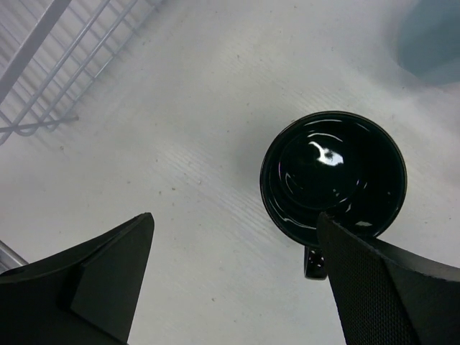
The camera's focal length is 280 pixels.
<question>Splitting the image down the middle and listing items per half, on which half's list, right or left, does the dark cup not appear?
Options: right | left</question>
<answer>left</answer>
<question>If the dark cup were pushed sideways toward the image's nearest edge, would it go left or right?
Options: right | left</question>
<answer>right</answer>
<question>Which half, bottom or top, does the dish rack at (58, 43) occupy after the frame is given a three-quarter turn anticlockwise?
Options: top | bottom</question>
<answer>top</answer>
